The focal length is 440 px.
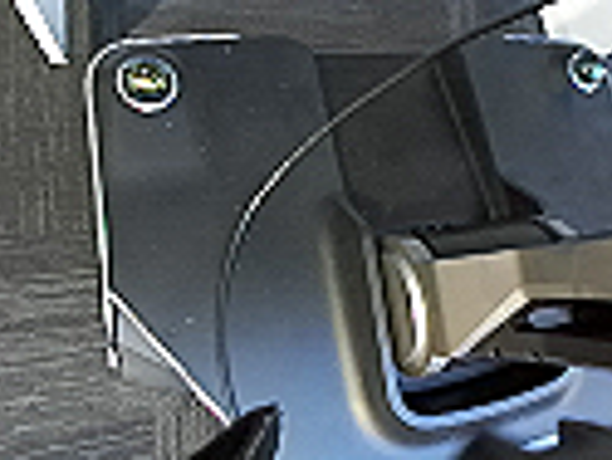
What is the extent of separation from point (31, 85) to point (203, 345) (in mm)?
513

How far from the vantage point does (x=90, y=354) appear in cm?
63.1

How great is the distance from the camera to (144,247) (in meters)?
0.389

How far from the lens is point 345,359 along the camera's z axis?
393 mm

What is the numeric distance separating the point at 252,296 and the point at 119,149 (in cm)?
17.7

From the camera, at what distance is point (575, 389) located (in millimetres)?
446

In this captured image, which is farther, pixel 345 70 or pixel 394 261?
pixel 345 70

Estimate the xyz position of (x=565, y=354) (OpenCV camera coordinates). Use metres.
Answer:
(0.151, 0.073, 0.244)

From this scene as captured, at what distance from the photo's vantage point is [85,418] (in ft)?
2.036

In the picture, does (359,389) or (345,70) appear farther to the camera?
(345,70)

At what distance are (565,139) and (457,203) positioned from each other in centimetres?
17.3

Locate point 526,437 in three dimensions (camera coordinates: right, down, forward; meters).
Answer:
(0.221, 0.209, 0.421)

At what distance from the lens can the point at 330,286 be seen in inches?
16.10

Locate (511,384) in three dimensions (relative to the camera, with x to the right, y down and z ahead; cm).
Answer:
(21.0, 15.8, 43.2)

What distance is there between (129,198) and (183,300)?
10.3 centimetres

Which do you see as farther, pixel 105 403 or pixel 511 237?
pixel 105 403

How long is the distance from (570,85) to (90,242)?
0.691 metres

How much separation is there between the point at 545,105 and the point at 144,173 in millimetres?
479

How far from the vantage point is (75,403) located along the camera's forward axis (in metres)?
0.620

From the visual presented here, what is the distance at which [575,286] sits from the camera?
0.226 metres

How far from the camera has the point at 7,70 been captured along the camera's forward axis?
65.1 centimetres
